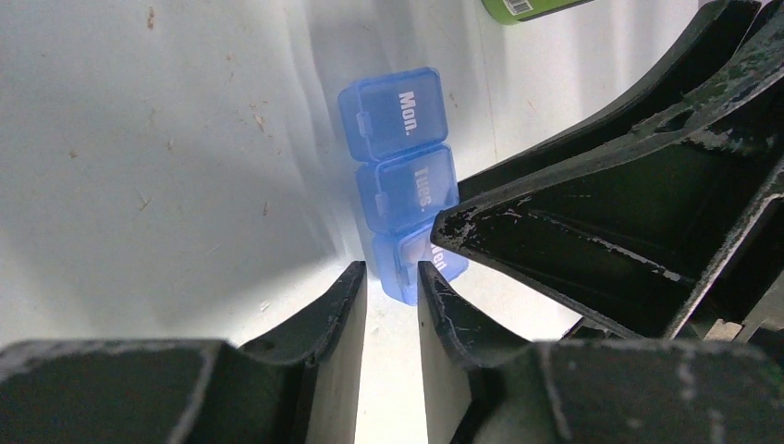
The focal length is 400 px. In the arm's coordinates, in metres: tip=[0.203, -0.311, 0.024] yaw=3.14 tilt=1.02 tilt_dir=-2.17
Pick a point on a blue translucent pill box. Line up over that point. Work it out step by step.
Blue translucent pill box: pixel (393, 115)
Spot straight below the gripper: (390, 273)
Error right in the picture ≈ -0.002 m
Error up in the picture ≈ 0.057 m
Picture right, in the arm's axes = (cos(yaw), sin(yaw)) = (cos(3.14), sin(3.14)) = (-1.000, 0.002)
Picture up, in the arm's axes = (-sin(yaw), cos(yaw)) = (-0.002, -1.000)
Move = error right * picture right + error up * picture up = -0.002 * (-1.000, 0.002) + 0.057 * (-0.002, -1.000) = (0.002, -0.057) m
Goal = tip + move = (0.203, -0.311) + (0.002, -0.057) = (0.205, -0.368) m
Length of the move = sqrt(0.002^2 + (-0.057)^2) = 0.057 m
Lined up already (within 0.02 m)? 0.057 >= 0.02, so no
